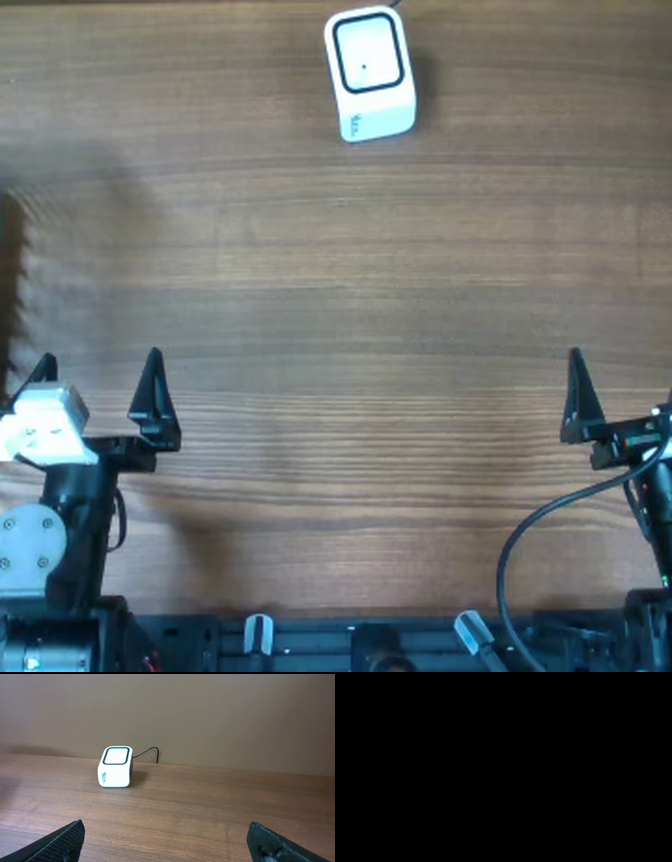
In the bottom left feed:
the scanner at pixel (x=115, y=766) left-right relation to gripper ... Left.
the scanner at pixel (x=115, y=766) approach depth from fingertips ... 36.2 cm.
